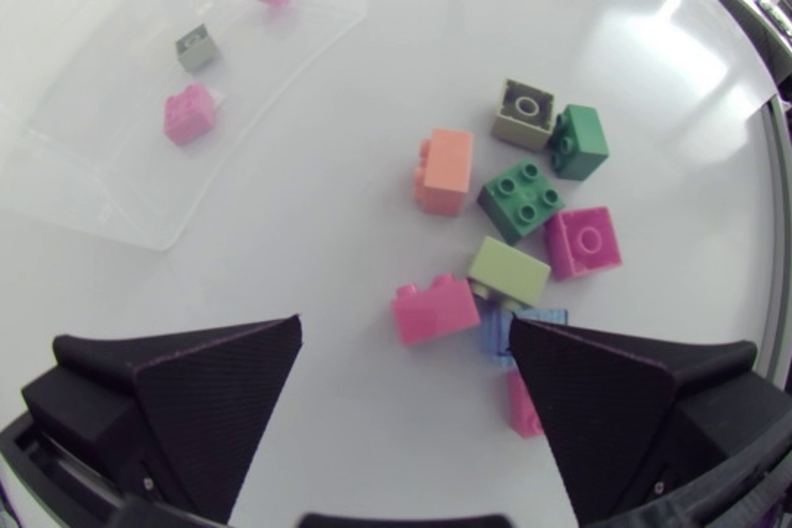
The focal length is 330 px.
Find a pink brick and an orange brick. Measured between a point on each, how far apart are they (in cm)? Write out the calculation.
Pink brick: pixel (433, 313), depth: about 12.6 cm
Orange brick: pixel (442, 170), depth: about 14.3 cm
Difference in the image plane: about 5.9 cm
Depth difference = 14.3 - 12.6 = 1.7 cm
Distance = sqrt(difference in the image plane^2 + depth difference^2) = sqrt(5.9^2 + 1.7^2) = 6.1 cm
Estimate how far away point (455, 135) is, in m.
0.147
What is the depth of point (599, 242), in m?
0.143
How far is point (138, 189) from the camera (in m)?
0.178
